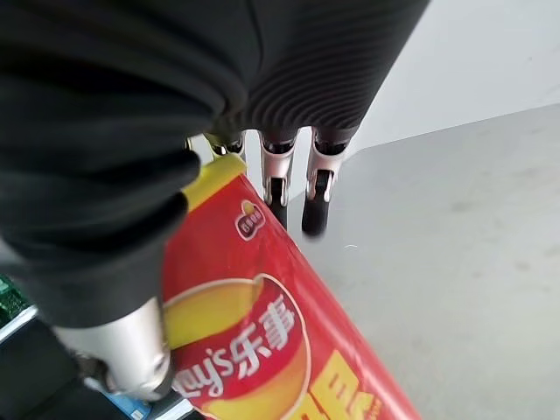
Check whether the distance from the camera to point (269, 109) exceeds 10 centimetres. (yes/no)
Answer:
no
Please determine whether point (118, 127) is closer to the camera than point (244, 351). (yes/no)
Answer:
yes
Distance between point (118, 127) and point (349, 161) please
Use centimeters. Round it. Say it as you would aloud.
Answer:
ninety-nine centimetres
Along the viewing direction, how far away is point (75, 275)? Use centimeters. Round it. Say it as you would aloud.
Answer:
five centimetres
From where this photo was taken, how far away is point (350, 356)? Use centimeters. Round it. Say it as you would aloud.
Answer:
ten centimetres
Tell me if point (349, 161) is beyond 200 centimetres from the camera. (yes/no)
Answer:
no
Estimate the distance from the camera to point (124, 300). Use centimeters. Round it. Say it as you would aloud.
Answer:
six centimetres
